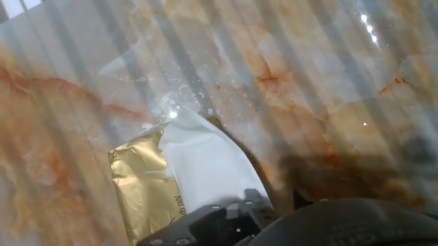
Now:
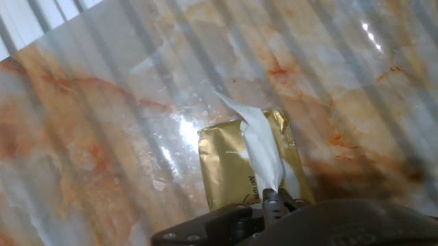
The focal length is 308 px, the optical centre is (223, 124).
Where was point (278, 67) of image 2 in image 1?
[268, 73]
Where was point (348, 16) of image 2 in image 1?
[350, 17]
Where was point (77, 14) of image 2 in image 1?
[39, 2]
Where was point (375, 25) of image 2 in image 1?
[380, 29]
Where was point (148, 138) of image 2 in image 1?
hidden
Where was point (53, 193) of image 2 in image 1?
[6, 210]
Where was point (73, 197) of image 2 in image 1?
[29, 215]
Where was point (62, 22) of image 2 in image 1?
[22, 11]
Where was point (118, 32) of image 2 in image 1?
[86, 25]
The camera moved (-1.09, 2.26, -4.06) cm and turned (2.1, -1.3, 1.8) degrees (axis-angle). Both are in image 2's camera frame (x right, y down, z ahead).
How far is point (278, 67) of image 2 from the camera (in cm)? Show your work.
In image 1: (268, 73)
Lens distortion: small
Without the rotation = (268, 73) rotated by (-2.1, 1.3, -1.8) degrees = (273, 83)
Disparity in y = 83 − 67 = 16 px
Pixels from centre = 83 − 124 = -41 px
Depth = (focal length × move down − pixels from centre × move ahead) ÷ disparity = (308 × 2.26 − (-41) × (-4.06)) ÷ 16 = (696.08 − 166.46) ÷ 16 = 529.62 ÷ 16 = 33.1 cm
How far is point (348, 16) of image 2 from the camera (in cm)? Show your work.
In image 1: (350, 17)
Lens distortion: small
Without the rotation = (350, 17) rotated by (-2.1, 1.3, -1.8) degrees = (353, 25)
Disparity in y = 25 − 16 = 9 px, too small to triangulate
Estimated depth ≈ 33.3 cm
